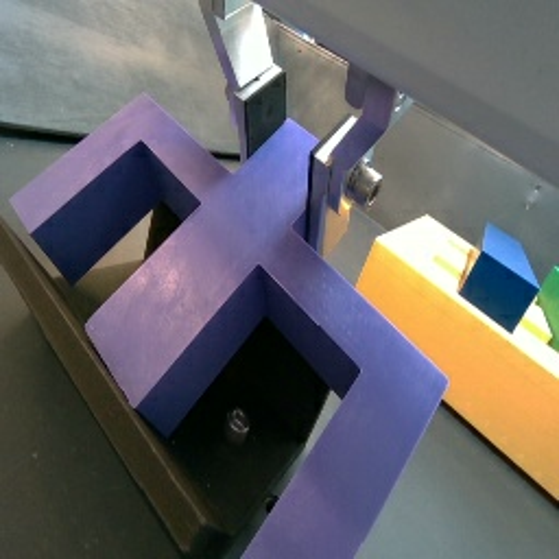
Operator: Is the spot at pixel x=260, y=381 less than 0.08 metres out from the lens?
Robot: No.
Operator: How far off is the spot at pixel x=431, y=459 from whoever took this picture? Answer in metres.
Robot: 0.192 metres.
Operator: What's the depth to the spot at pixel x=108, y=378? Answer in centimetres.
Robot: 9.4 centimetres.
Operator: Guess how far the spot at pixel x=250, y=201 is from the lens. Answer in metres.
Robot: 0.128 metres.
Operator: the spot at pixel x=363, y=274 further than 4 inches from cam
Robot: Yes.
